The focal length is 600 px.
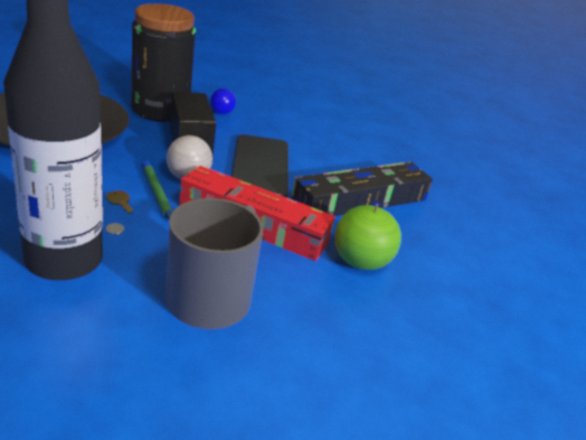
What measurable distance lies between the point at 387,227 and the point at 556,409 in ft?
0.758

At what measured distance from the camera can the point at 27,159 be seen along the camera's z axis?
1.650 ft

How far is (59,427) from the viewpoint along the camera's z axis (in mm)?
446

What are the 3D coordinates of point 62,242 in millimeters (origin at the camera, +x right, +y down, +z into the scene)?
(-213, 21, 551)

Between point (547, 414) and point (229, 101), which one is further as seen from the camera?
point (229, 101)

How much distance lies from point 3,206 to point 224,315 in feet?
0.967

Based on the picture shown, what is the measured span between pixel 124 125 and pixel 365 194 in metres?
0.335

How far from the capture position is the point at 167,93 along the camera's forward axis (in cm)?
85.6

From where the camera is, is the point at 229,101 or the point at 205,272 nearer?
the point at 205,272

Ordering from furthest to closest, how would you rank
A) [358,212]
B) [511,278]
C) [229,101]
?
[229,101]
[511,278]
[358,212]

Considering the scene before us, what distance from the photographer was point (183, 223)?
0.567 metres

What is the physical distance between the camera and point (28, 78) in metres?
0.468

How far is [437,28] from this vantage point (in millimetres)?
1580

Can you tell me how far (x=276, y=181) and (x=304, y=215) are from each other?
0.126 m

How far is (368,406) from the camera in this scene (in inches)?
20.16

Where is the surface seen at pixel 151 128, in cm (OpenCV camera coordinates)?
(-20.4, -13.2, 86.4)

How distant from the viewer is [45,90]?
47.0 centimetres

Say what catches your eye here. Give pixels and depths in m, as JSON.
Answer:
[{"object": "box", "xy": [273, 209], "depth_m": 0.667}, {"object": "ball", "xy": [223, 101], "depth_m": 0.914}]
